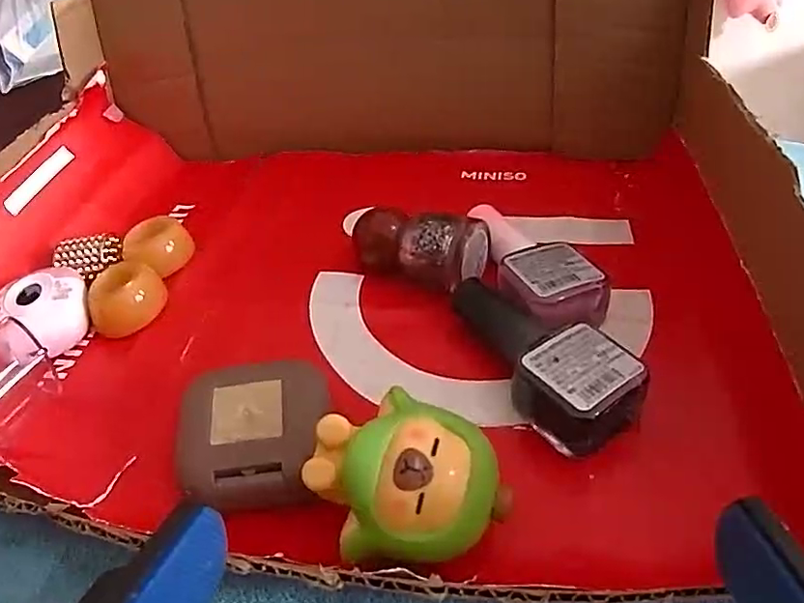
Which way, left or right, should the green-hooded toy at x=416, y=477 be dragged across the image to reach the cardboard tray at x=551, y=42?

right

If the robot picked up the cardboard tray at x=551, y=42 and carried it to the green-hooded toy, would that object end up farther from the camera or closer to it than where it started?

closer

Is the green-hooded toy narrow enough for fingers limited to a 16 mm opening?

no

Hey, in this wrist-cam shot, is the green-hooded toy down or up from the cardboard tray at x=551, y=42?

down

